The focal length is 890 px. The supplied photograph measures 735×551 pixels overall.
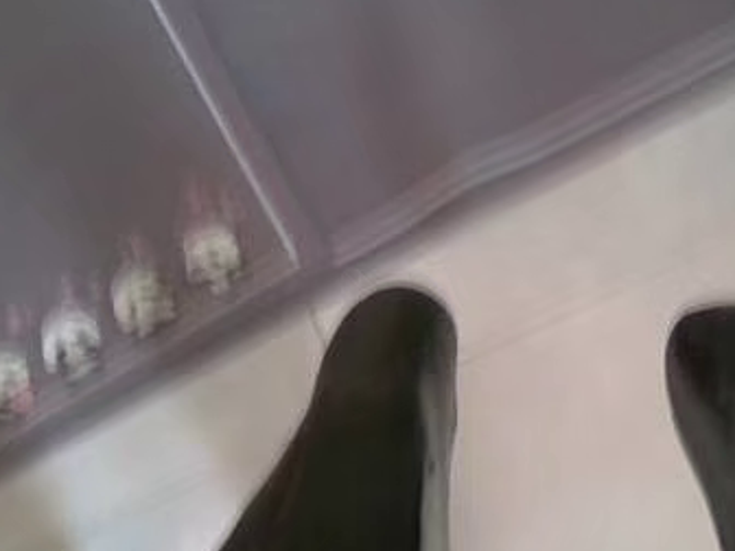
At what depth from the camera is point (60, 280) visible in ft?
2.558

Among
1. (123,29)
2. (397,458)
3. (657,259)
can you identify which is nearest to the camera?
(397,458)

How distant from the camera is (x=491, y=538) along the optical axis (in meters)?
0.662

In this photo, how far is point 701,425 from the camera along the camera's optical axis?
0.087m

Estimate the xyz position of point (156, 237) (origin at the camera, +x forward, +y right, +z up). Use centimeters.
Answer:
(76.8, -17.5, 3.2)

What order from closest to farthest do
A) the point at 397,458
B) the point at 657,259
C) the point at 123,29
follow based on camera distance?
the point at 397,458 → the point at 657,259 → the point at 123,29

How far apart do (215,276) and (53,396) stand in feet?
0.548

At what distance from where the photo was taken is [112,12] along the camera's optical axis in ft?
2.689

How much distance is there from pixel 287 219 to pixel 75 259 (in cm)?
18.6

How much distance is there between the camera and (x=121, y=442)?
738mm

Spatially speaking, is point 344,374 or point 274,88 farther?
point 274,88

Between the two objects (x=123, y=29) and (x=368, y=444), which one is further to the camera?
(x=123, y=29)

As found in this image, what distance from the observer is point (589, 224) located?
27.50 inches

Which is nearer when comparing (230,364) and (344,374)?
(344,374)

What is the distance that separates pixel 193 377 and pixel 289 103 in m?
0.242

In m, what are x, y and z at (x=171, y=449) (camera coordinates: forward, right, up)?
(0.728, -0.157, -0.140)

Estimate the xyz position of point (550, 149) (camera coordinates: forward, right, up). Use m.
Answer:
(0.715, 0.150, 0.104)

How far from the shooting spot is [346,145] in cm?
75.0

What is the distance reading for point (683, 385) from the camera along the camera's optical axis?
3.63 inches

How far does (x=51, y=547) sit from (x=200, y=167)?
0.334 meters

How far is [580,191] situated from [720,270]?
0.422ft

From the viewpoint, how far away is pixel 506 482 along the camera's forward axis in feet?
2.193

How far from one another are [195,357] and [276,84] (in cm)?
24.1
